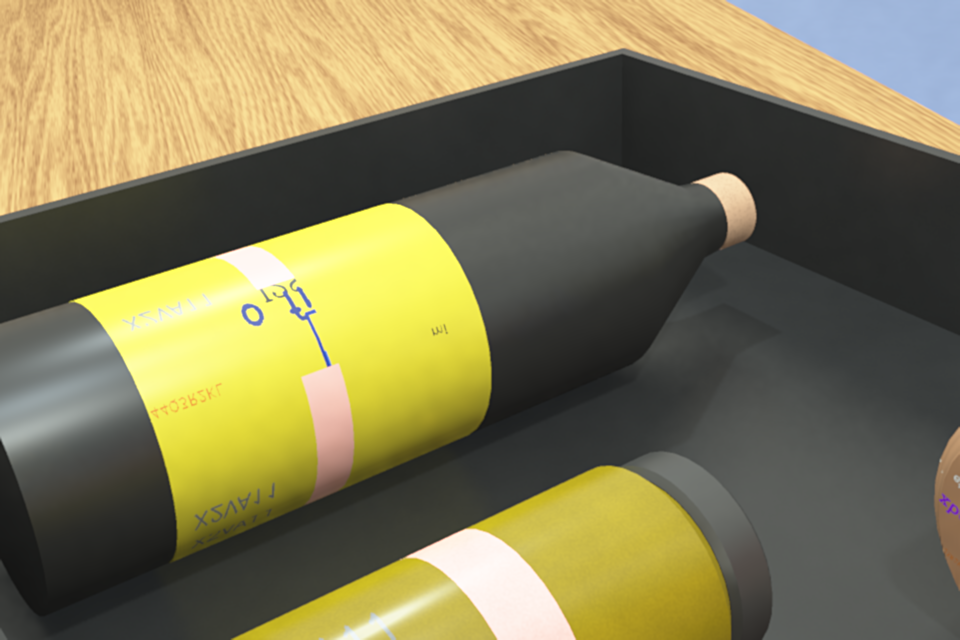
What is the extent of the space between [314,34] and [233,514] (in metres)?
0.639

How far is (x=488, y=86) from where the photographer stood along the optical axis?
620 mm

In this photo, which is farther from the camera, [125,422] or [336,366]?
[336,366]

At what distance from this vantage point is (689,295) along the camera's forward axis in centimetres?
58.0

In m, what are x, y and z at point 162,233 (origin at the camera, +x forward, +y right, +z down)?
(0.543, -0.131, -0.036)

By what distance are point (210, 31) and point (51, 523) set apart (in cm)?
69.7

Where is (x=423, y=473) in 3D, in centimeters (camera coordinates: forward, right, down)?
(46.9, -2.0, 5.4)

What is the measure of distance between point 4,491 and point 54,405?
34 millimetres

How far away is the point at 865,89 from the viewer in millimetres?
821

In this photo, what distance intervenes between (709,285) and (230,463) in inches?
10.58

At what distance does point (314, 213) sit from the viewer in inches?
22.98

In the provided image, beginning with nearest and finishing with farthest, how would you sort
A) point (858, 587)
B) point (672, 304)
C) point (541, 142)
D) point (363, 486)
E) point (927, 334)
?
point (858, 587) → point (363, 486) → point (672, 304) → point (927, 334) → point (541, 142)

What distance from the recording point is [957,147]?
729 mm

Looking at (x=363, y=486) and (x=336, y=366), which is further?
(x=363, y=486)

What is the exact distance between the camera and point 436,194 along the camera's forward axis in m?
0.467

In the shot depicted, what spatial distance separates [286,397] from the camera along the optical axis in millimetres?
401

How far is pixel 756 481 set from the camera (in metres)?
0.456
